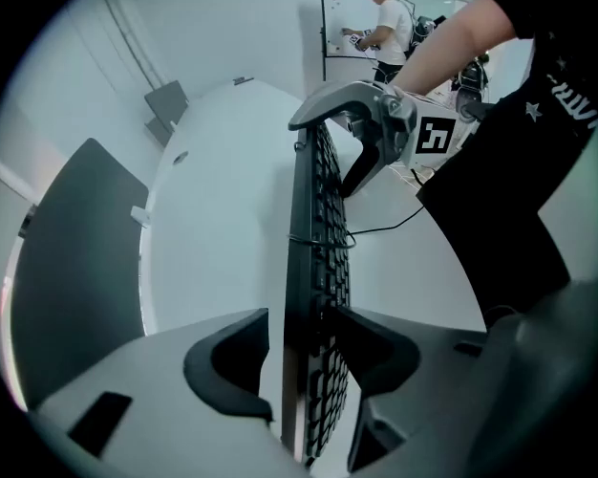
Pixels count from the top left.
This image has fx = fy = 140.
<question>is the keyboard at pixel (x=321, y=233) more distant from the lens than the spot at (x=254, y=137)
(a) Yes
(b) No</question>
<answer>b</answer>
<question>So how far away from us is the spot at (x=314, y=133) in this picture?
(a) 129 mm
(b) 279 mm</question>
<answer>a</answer>
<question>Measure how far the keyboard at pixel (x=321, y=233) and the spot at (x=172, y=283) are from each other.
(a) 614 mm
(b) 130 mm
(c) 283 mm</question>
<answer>c</answer>
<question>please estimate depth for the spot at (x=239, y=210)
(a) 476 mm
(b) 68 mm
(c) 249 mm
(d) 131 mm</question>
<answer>c</answer>
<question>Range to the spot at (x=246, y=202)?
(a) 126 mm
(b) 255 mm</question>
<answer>b</answer>
